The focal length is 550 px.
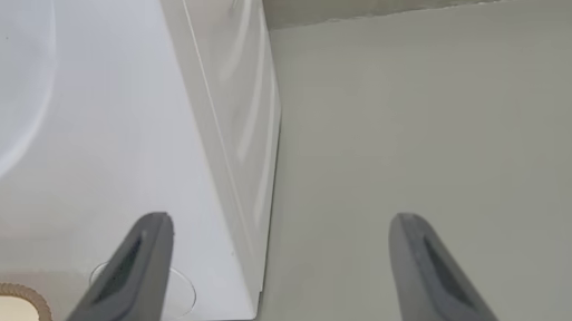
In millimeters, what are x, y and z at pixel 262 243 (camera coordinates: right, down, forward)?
(-26, 89, 589)

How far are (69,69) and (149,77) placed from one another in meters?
0.06

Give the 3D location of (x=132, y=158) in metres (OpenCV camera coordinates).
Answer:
(-0.121, -0.001, 0.423)

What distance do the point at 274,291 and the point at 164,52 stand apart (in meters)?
0.33

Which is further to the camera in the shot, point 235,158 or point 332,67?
point 332,67

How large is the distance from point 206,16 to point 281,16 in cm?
71.1

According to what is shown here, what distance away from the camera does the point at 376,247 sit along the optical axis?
633 millimetres

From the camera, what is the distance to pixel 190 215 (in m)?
0.46

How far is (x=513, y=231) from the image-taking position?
2.035 feet

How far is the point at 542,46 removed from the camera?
0.94m

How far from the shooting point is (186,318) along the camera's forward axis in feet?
1.84

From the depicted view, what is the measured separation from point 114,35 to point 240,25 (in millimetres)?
210

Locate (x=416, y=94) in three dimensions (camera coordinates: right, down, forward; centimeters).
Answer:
(20.7, -10.5, 87.9)

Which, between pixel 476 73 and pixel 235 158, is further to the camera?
pixel 476 73

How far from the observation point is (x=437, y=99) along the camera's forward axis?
2.811 feet

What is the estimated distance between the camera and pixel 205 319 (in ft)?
1.83

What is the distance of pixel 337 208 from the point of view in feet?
2.28

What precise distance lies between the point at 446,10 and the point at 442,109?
366 mm

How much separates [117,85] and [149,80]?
0.03 m

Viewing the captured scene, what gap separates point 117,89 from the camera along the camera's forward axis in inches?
15.09
